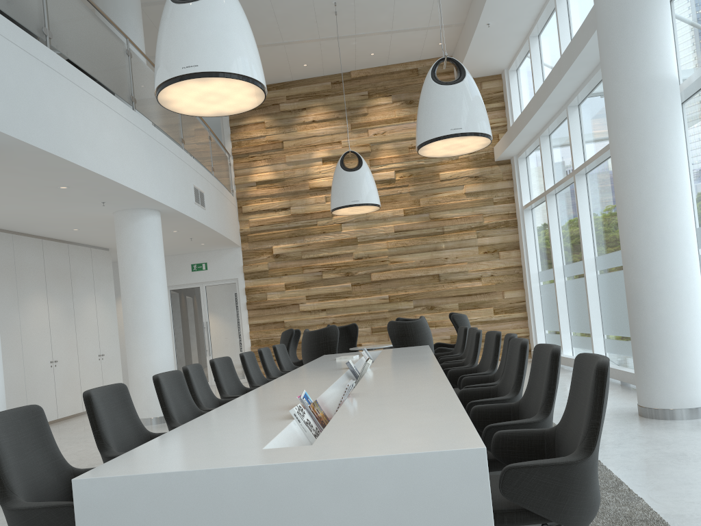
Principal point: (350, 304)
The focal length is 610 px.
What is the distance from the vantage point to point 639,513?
10.9 feet

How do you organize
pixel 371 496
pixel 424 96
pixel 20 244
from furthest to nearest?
1. pixel 20 244
2. pixel 424 96
3. pixel 371 496

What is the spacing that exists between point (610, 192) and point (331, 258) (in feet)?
21.2

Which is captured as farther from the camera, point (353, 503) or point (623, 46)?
point (623, 46)

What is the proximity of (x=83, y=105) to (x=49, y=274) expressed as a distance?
179 inches

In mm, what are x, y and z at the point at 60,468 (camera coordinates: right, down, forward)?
(-1359, 767, 2846)

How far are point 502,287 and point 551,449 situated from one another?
10642mm

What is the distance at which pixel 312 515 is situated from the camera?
83.9 inches

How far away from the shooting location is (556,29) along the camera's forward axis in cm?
1021

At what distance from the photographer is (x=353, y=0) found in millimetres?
10516

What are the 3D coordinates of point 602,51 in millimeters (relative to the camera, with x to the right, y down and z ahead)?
(2464, -2481, 5946)

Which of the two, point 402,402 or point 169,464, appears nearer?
point 169,464

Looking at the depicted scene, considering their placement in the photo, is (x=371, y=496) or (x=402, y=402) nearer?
(x=371, y=496)

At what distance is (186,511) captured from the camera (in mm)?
2177

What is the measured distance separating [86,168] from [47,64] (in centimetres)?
105

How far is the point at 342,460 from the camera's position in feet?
6.97

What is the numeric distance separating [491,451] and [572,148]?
26.1 feet

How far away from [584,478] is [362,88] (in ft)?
41.0

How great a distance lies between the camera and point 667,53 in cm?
563

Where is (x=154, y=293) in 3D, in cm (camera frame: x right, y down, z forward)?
(-283, -17, 875)

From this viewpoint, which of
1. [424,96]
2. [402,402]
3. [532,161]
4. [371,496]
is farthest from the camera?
[532,161]

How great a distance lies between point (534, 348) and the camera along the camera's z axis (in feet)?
11.6

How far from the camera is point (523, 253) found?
42.0ft
